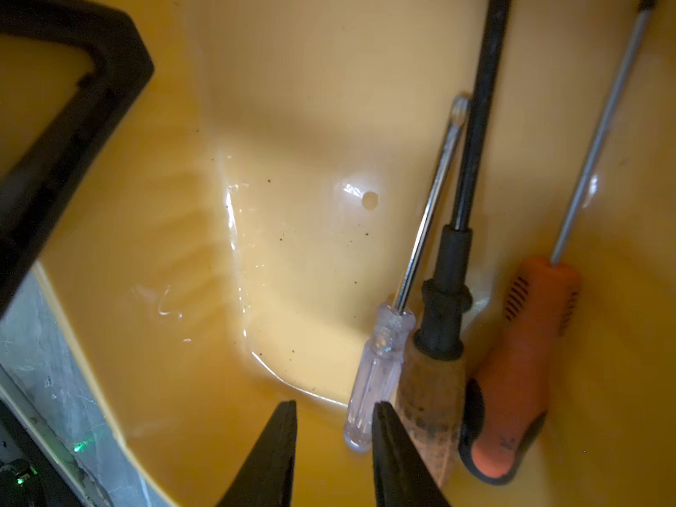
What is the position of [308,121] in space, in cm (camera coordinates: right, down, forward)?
(-1.1, -4.6, 10.5)

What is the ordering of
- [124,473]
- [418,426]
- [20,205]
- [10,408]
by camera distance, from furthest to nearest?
[10,408]
[124,473]
[418,426]
[20,205]

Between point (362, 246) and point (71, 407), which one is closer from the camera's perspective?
point (362, 246)

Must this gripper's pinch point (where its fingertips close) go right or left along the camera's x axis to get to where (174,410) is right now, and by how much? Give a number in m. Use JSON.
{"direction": "left", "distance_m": 0.067}

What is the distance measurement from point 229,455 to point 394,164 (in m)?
0.137

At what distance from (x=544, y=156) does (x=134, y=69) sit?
12.5cm

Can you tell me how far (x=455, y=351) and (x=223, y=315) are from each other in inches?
4.14

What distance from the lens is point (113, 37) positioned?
0.247 ft

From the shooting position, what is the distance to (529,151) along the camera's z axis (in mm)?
92

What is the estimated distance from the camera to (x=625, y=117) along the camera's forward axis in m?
0.081

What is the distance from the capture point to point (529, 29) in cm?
8.2

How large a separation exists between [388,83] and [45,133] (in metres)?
0.095

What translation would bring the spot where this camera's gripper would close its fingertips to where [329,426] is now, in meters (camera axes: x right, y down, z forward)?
(-0.001, 0.033, 0.052)

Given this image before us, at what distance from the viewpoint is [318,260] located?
0.123 meters

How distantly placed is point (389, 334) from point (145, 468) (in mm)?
110

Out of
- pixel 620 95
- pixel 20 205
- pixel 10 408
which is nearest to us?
pixel 20 205

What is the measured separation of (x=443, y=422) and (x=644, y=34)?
0.382ft

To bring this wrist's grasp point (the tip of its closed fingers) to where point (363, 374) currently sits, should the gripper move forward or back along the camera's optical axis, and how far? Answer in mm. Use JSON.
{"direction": "forward", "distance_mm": 30}

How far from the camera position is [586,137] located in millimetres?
86

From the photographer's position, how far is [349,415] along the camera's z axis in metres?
0.133

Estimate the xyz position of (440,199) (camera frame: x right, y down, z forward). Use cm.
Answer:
(3.6, -1.8, 10.3)

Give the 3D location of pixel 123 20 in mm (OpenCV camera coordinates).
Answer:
(-60, -61, 77)

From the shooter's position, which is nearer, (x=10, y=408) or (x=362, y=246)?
(x=362, y=246)

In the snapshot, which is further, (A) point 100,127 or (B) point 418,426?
(B) point 418,426

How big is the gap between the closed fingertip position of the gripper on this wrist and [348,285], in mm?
49

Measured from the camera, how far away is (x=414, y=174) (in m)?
0.103

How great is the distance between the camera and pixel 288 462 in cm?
7.6
